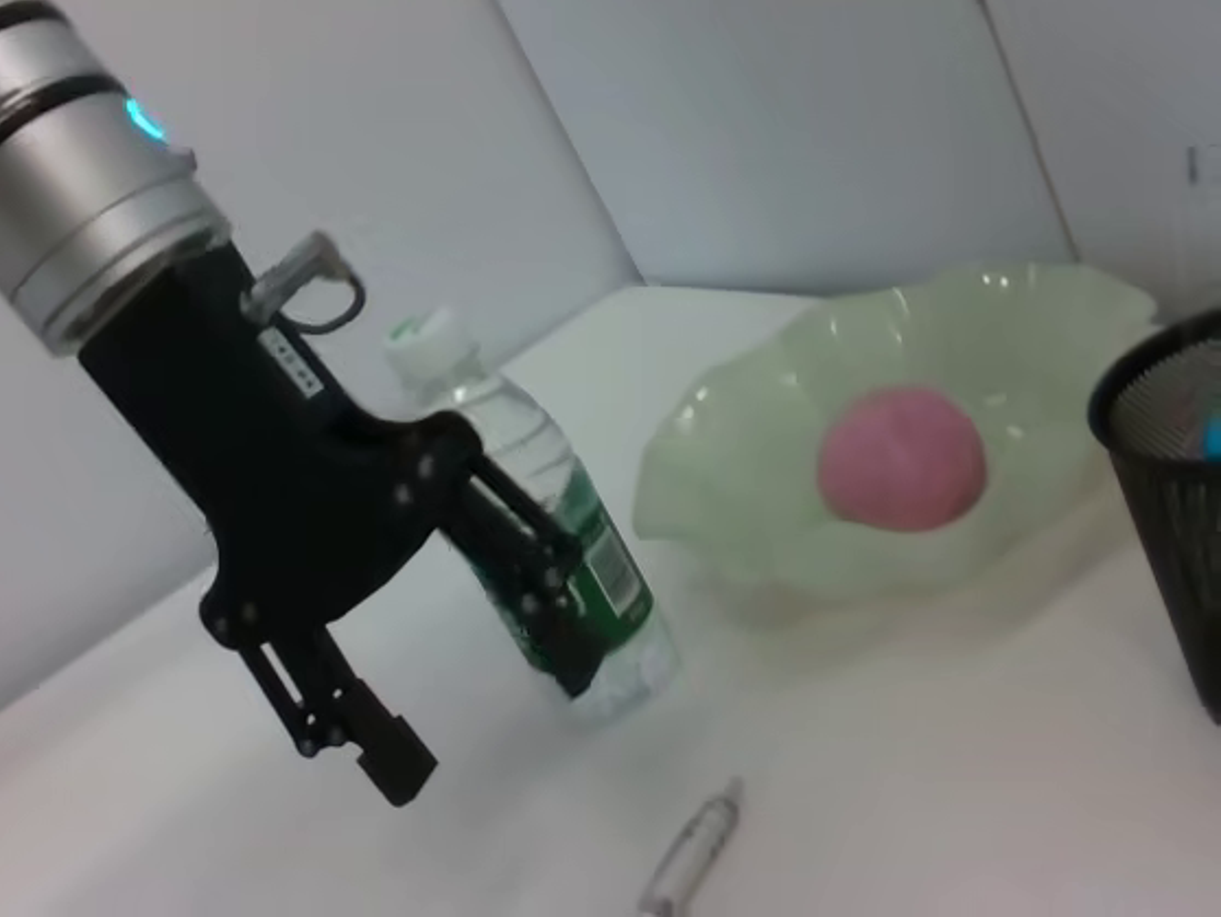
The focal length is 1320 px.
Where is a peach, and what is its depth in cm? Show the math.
Location: (900, 458)
Opposite edges: (819, 459), (985, 459)
Apparent span = 985 - 819 = 166 px
Actual span ~ 6.3 cm
Depth = focal length * actual span / apparent span = 1320 * 6.3 / 166 = 50.1 cm
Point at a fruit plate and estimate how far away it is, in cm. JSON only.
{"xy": [1047, 316], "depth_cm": 56.9}
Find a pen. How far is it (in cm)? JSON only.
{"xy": [690, 852], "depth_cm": 43.4}
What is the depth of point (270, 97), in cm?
89.3
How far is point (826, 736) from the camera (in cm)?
46.5
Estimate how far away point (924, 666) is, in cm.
47.3
